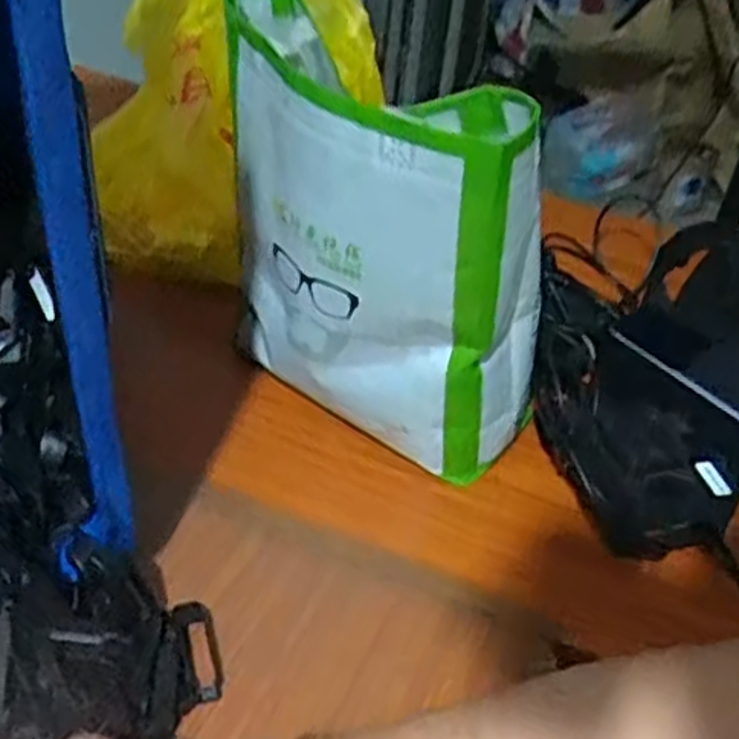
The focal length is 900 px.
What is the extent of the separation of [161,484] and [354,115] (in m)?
0.304

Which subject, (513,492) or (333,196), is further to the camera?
(513,492)

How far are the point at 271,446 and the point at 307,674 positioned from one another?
158 millimetres

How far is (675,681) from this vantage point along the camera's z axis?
331mm

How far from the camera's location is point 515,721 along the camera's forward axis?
32.4 centimetres

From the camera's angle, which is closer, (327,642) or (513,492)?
(327,642)

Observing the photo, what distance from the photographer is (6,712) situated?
0.389 metres

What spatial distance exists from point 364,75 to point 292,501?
1.447 ft

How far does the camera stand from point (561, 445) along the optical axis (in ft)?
1.743

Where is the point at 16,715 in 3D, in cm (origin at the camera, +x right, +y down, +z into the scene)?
(-15.3, 15.0, 39.0)

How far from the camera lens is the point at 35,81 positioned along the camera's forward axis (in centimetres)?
30.3

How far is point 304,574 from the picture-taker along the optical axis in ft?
1.666

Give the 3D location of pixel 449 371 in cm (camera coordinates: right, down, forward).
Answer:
(4.6, 0.1, 51.5)

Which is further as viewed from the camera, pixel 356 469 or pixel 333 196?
pixel 356 469

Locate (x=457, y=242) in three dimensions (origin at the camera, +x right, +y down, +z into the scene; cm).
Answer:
(4.3, -6.2, 44.1)

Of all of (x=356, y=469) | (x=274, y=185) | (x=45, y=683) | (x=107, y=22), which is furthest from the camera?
(x=107, y=22)

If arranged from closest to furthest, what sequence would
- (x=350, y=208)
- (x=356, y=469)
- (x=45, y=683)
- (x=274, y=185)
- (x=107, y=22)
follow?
(x=45, y=683)
(x=350, y=208)
(x=274, y=185)
(x=356, y=469)
(x=107, y=22)

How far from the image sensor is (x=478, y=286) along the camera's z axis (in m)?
0.468

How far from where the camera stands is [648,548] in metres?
0.535

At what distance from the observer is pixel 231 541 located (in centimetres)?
52.0

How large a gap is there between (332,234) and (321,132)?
2.16 inches

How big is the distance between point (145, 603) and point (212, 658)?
0.045 meters

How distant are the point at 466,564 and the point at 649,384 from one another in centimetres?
17.5
